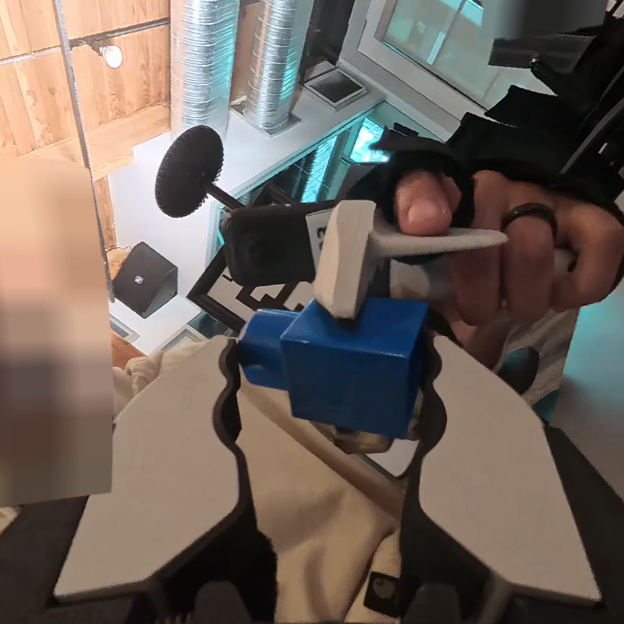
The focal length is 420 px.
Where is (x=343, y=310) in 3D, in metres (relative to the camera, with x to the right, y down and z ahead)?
(0.009, 0.000, 0.114)

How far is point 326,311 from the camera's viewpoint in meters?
0.129

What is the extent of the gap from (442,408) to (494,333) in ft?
1.034

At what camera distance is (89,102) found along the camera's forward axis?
3298 millimetres

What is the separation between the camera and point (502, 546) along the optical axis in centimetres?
6.0

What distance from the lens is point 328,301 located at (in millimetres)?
117

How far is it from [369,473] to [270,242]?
305mm

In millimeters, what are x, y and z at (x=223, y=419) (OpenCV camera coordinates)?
(-19, 24, 91)

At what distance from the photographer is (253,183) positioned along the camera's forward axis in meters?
3.658

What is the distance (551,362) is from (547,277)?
394 millimetres

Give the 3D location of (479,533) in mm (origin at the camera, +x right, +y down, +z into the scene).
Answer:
(27, 36, 62)

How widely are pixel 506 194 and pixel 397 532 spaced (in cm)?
33.6

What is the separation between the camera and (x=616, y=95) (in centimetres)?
124.8

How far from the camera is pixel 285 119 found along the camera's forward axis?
13.701 ft

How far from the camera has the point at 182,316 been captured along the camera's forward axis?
423.6 cm

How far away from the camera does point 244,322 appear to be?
2.397 ft
